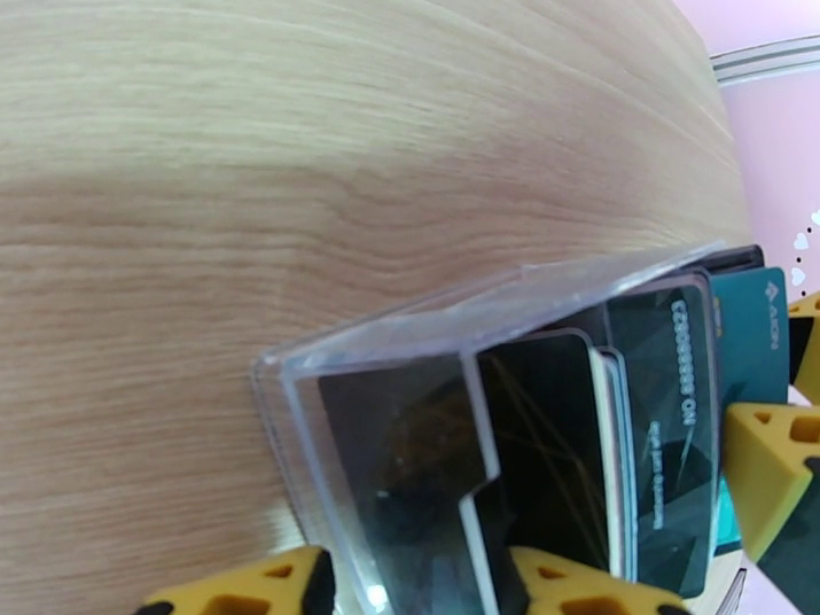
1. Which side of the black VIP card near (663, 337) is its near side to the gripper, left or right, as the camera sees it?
left
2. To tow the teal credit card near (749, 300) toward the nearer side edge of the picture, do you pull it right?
yes
